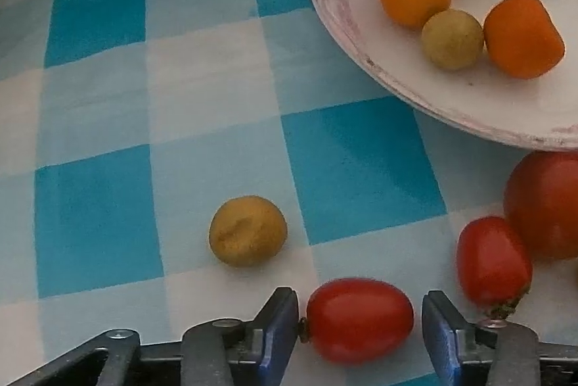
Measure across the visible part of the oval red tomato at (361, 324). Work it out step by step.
Physical span ≈ 2.7 cm
Endpoints: (358, 278), (364, 362)
Span in the image = √((364 − 358)² + (362 − 278)²) = 84 px
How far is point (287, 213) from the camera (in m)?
0.186
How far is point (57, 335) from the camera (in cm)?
15.6
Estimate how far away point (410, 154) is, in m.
0.200
